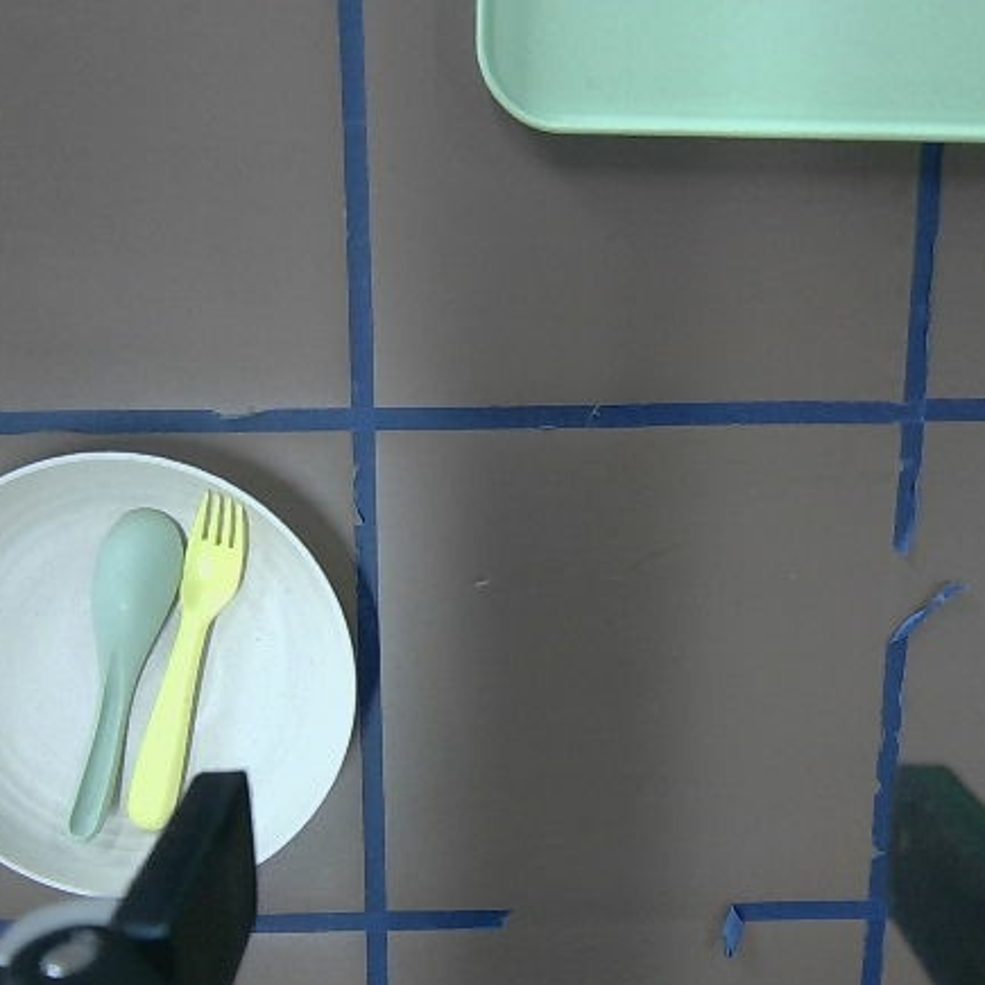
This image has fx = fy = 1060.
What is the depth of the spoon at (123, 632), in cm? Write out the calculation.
Actual size ≈ 15.4 cm
Opposite edges: (79, 836), (151, 511)
Size in the image = √((151 − 79)² + (836 − 511)²) = 333 px
Depth = focal length × actual size ÷ size in the image = 1060 × 15.4 ÷ 333 = 49.0 cm
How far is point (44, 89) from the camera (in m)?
0.421
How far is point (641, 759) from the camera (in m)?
0.486
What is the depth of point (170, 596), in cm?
46.0
